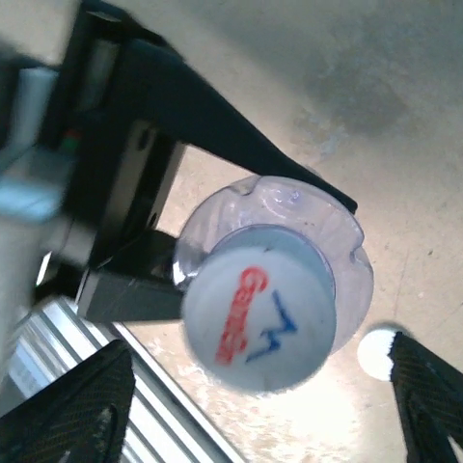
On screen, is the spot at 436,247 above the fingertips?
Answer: Yes.
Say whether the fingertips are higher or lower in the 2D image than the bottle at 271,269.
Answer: The fingertips are lower in the 2D image.
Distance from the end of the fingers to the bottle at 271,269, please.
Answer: It measures 34 millimeters.
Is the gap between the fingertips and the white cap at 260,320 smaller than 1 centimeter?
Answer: no
